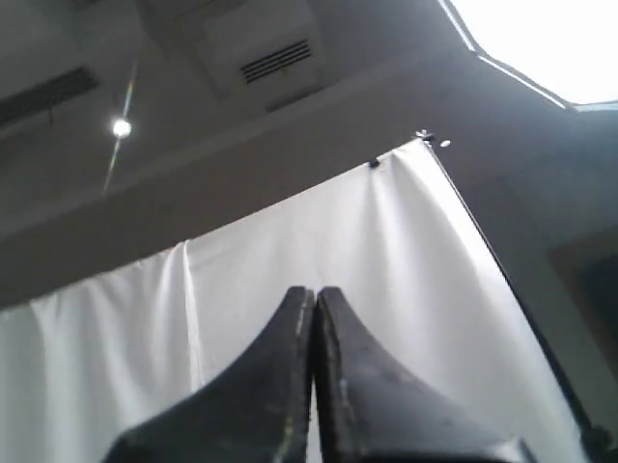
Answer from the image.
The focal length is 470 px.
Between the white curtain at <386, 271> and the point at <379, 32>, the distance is 1.7m.
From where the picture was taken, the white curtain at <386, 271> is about 0.9m away.
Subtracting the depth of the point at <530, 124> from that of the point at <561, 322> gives -0.3m.
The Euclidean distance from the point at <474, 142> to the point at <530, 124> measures 0.2m.
